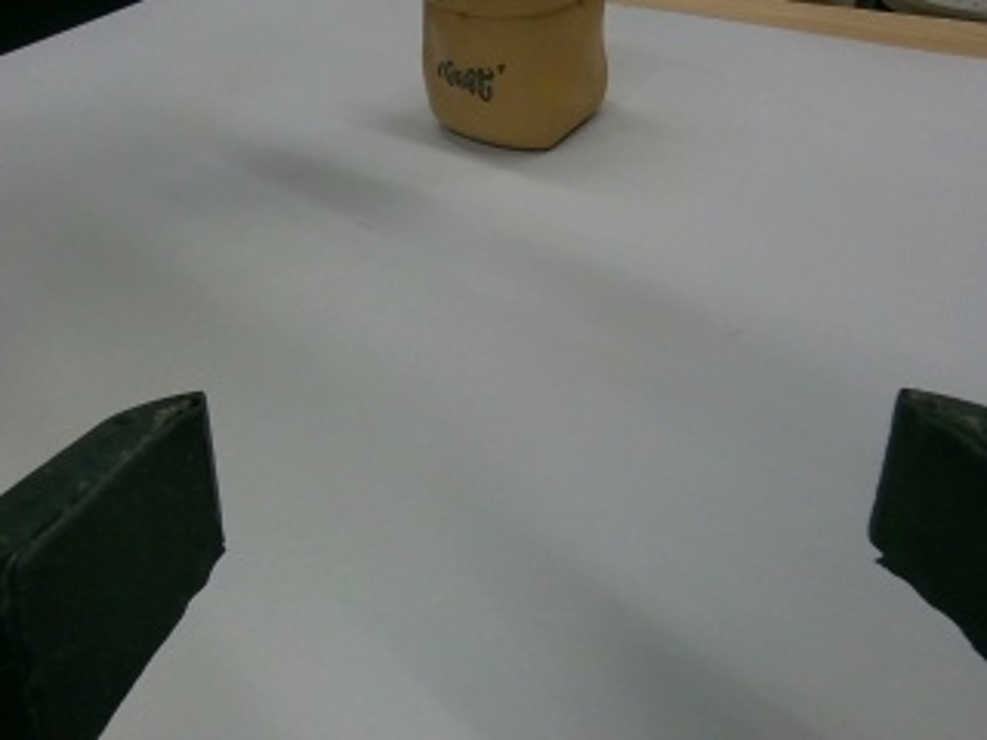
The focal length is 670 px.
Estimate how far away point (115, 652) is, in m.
0.070
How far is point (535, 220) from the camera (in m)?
0.261
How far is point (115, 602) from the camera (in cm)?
6.9
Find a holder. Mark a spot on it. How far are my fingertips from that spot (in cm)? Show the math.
Where the fingertips would meet: pixel (536, 408), depth ~ 11.2 cm
Holder: pixel (516, 72), depth ~ 27.3 cm
Forward = object depth - fingertip depth = 27.3 - 11.2 = 16.1 cm
Right of the fingertips ~ 0.5 cm
Down from the fingertips ~ -12.8 cm
Distance = sqrt(forward**2 + right**2 + down**2) = sqrt(16.1**2 + 0.5**2 + (-12.8)**2) = 20.6 cm
